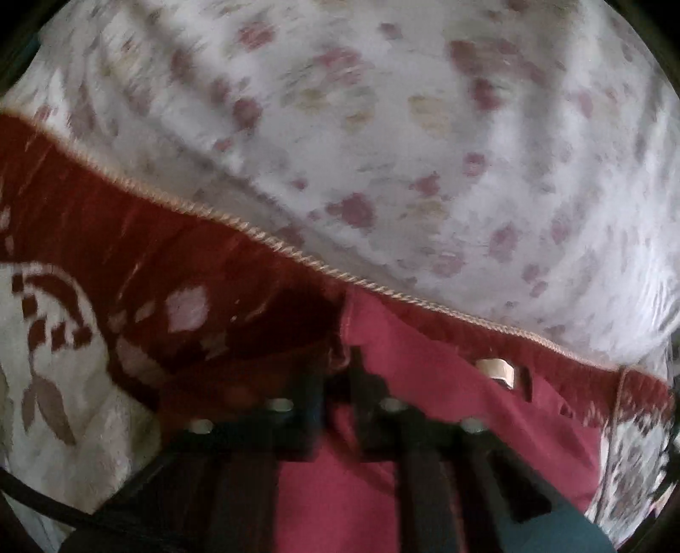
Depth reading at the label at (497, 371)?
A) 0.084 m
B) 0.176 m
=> B) 0.176 m
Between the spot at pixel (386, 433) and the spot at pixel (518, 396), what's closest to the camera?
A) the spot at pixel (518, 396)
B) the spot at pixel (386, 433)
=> B) the spot at pixel (386, 433)
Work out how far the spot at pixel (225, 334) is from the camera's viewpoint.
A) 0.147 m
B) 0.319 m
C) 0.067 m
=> A) 0.147 m
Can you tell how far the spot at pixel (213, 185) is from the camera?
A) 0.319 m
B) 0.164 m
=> B) 0.164 m
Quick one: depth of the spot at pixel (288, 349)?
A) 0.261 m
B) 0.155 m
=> B) 0.155 m
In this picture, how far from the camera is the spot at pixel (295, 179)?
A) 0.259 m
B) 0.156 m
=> B) 0.156 m
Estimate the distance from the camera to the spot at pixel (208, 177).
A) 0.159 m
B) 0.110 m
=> A) 0.159 m
